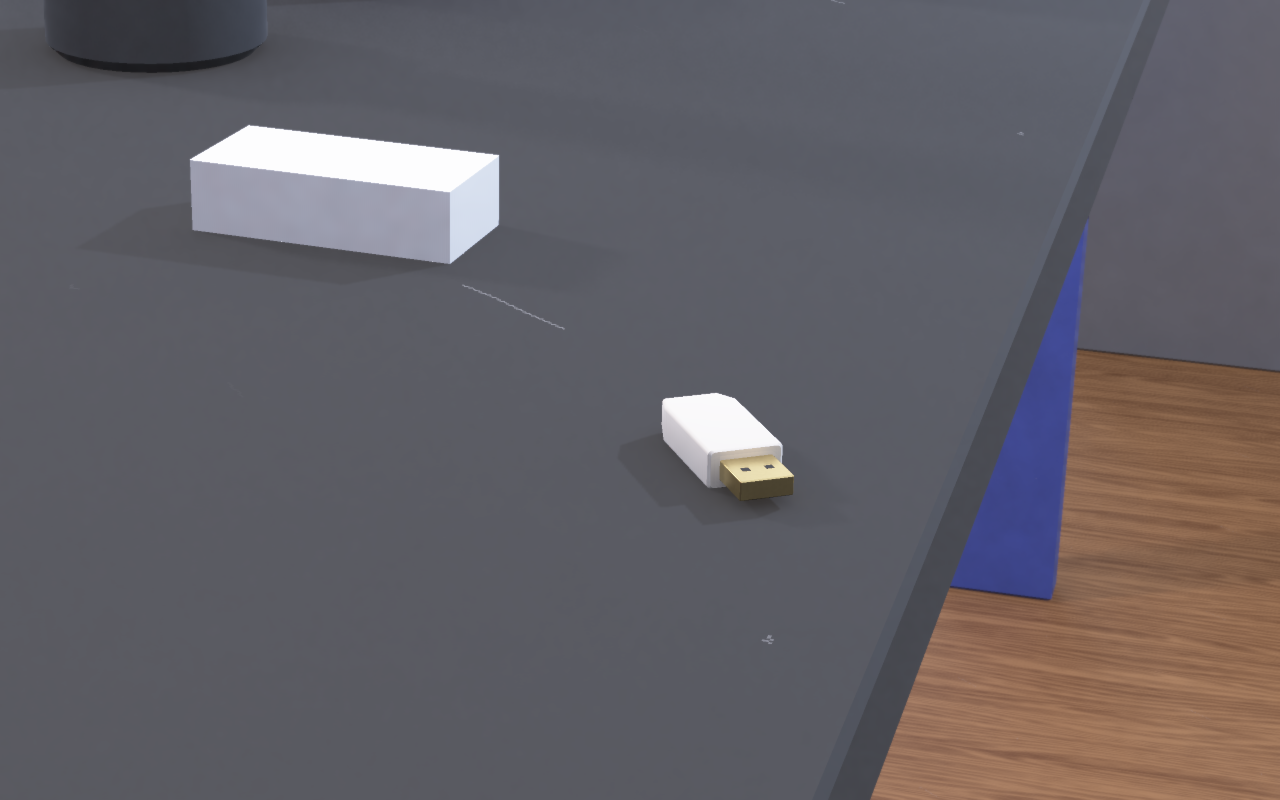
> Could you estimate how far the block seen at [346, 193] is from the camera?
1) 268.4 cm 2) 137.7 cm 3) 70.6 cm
3
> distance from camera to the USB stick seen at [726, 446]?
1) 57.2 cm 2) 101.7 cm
1
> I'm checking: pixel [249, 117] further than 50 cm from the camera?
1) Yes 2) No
1
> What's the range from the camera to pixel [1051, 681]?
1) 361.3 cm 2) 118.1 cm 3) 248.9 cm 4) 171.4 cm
3
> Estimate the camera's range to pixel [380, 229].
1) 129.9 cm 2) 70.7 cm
2
